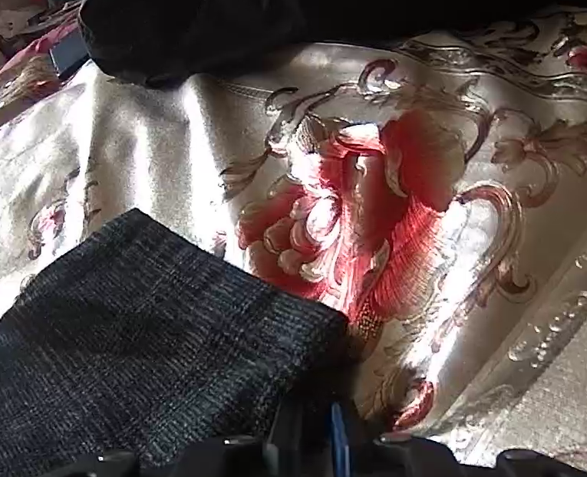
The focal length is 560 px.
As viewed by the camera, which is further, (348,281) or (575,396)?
(348,281)

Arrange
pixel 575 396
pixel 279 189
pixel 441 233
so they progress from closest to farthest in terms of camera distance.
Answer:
1. pixel 575 396
2. pixel 441 233
3. pixel 279 189

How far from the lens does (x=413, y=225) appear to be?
0.641 ft

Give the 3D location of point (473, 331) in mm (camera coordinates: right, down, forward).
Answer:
(48, 25, 146)

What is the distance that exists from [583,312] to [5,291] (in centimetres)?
27.8

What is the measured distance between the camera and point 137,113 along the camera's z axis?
1.216ft

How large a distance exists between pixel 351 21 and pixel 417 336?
0.663 feet

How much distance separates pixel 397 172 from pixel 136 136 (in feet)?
0.63

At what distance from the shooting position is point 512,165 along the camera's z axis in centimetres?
18.7

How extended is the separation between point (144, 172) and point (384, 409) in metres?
0.21

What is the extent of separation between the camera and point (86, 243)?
0.26 m

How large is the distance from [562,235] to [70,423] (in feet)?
0.54

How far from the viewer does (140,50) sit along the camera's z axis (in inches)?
14.47

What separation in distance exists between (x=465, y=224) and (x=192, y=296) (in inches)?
4.06

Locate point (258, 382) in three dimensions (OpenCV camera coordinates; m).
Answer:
(-0.010, 0.040, 0.154)

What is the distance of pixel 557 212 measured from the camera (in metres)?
0.16

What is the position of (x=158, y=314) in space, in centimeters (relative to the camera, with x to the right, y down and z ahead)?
(-5.2, 2.9, 21.4)

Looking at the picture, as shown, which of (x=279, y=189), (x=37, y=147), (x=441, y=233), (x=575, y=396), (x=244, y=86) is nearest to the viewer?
(x=575, y=396)

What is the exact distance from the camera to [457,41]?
0.27 metres

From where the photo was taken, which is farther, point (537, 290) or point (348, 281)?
point (348, 281)

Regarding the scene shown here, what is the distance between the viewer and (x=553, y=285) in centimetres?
14.4

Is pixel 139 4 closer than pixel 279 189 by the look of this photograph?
No

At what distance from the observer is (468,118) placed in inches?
8.55
